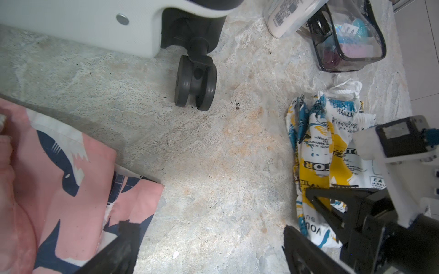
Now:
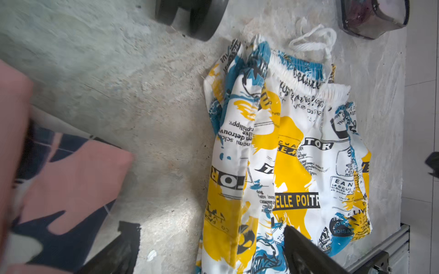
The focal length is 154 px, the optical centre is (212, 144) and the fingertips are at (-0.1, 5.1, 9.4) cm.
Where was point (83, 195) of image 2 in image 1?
[137, 210]
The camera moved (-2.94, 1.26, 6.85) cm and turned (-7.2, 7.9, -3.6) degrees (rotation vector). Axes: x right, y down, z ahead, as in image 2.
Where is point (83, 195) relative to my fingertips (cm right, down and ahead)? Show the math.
Match in image 1: (137, 210)
Lens distortion: small
Corrected for the turn = (137, 210) rotated by (7.2, -7.9, 3.6) degrees = (109, 187)
Shift in x = 109 - 83 = 26 px
Pixels from centre = 109 - 212 = -103 px
Depth = (focal length * move right - pixels from centre * move ahead) / shift = (154 * (-2.94) - (-103) * 6.85) / 26 = (-452.76 - (-705.55)) / 26 = 252.79 / 26 = 9.7 cm
Right of the camera ≈ -8.2 cm
Down from the camera ≈ 3.0 cm
Offset = (right, down, depth) - fingertips = (-8.2, 3.0, 9.7) - (-0.1, 5.1, 9.4) = (-8.1, -2.1, 0.3) cm
Between the fingers? no
